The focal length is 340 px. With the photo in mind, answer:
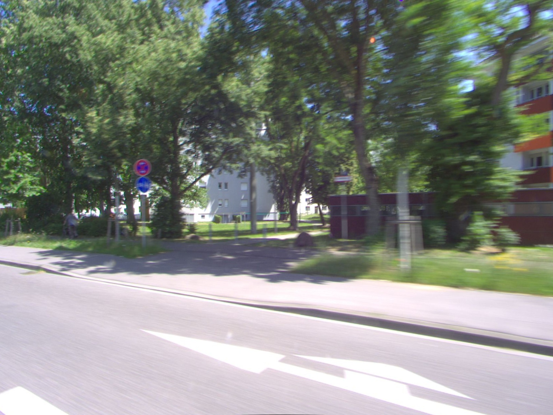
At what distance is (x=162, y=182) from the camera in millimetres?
19707

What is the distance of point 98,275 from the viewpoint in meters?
8.93

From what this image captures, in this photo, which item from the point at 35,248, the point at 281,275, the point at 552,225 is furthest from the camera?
the point at 35,248

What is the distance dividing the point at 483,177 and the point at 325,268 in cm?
706

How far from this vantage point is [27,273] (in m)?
9.59

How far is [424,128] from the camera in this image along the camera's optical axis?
23.6ft

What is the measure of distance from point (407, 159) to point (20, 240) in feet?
62.2

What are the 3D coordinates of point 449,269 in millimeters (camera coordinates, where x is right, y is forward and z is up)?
(3488, 6775, -1193)

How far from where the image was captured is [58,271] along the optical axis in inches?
377

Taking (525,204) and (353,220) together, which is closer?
(525,204)

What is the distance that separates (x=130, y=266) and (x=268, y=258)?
4.18 meters

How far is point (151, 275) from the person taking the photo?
8.69 metres

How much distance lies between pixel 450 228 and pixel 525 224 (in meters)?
3.50

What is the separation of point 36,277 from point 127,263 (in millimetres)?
2345

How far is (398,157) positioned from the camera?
25.4 ft

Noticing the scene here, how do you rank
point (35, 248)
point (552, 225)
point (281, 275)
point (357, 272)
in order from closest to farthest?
1. point (357, 272)
2. point (281, 275)
3. point (552, 225)
4. point (35, 248)

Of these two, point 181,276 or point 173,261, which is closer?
point 181,276

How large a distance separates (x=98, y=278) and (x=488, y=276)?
29.0ft

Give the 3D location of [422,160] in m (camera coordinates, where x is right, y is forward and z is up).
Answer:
(5.46, 12.64, 1.66)

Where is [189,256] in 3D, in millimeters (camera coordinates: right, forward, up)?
(-3013, 11751, -1630)

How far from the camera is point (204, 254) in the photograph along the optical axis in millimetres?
12223

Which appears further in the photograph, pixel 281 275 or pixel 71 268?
pixel 71 268

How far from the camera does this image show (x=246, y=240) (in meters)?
17.5
